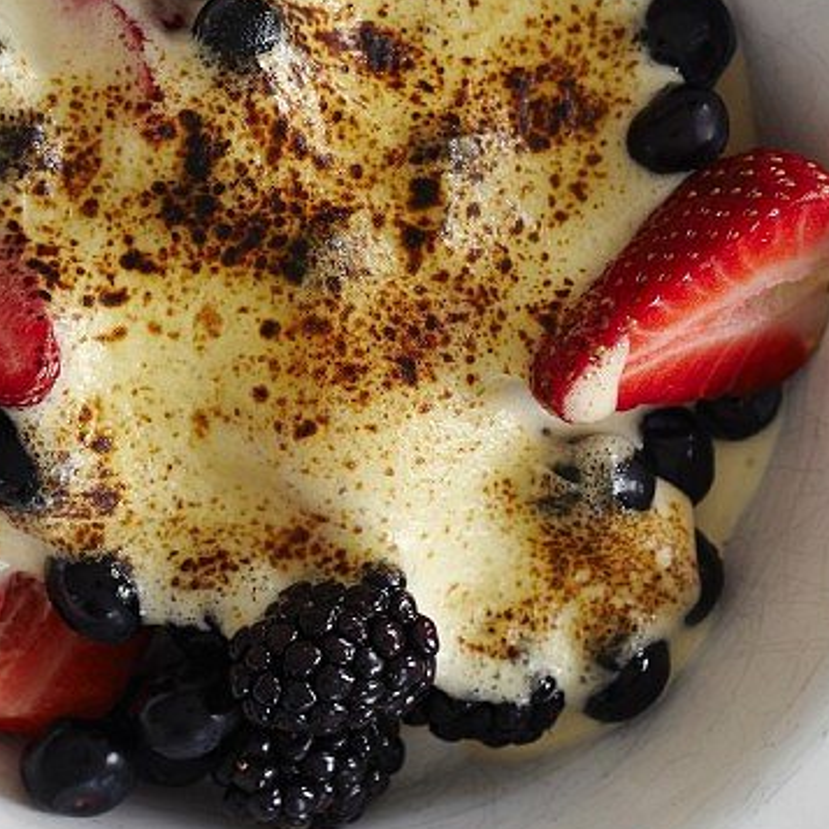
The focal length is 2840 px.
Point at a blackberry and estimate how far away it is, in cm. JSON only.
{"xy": [333, 658], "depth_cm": 32.7}
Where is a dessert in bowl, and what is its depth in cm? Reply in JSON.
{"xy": [298, 314], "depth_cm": 34.4}
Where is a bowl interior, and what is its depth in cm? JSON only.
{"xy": [437, 813], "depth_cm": 35.5}
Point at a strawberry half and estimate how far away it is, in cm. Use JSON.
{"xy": [704, 291], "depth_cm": 34.1}
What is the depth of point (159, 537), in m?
0.349
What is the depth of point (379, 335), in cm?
34.4
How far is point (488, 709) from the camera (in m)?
0.348
